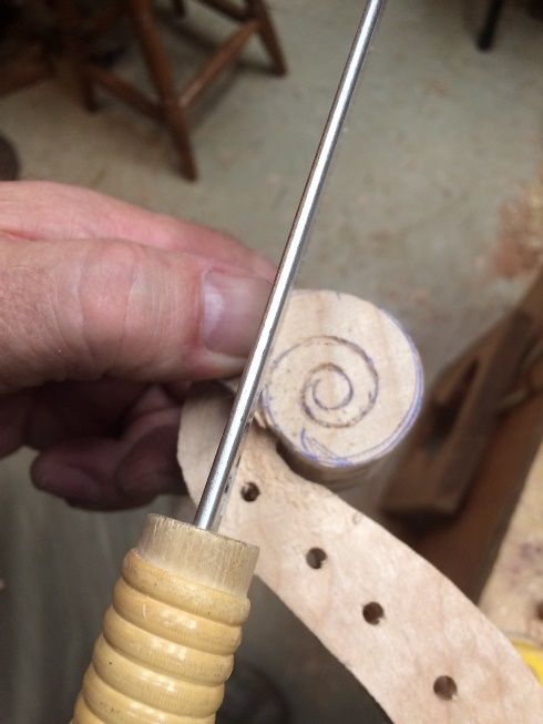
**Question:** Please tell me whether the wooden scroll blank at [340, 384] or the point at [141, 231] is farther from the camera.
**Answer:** The point at [141, 231].

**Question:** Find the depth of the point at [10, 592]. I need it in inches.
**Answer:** About 11.2 in.

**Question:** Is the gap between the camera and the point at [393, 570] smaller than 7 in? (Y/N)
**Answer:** N.

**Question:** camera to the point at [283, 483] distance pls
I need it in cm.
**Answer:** About 22.9 cm.

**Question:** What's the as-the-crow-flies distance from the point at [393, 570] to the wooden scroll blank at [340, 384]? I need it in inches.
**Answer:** About 1.5 in.

